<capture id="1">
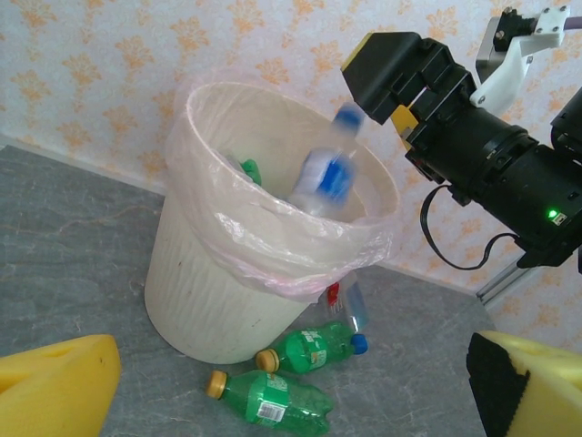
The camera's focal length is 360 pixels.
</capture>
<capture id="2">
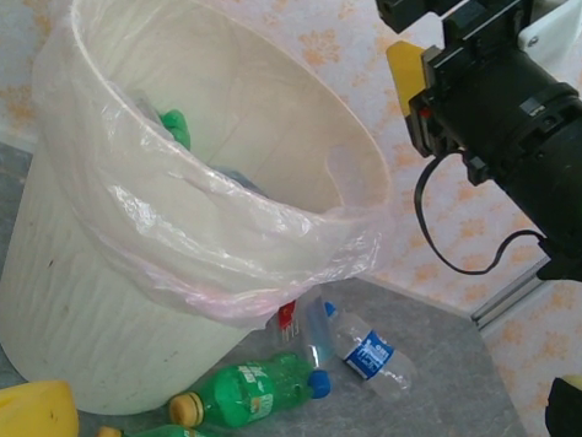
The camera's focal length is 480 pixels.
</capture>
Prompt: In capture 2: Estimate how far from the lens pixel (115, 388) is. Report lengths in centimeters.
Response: 40.1 centimetres

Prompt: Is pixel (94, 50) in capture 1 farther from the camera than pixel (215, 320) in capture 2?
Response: Yes

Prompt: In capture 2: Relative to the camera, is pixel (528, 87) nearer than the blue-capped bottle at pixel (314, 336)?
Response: Yes

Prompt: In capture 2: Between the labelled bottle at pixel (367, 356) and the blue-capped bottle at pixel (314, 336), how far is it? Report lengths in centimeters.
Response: 9.1 centimetres

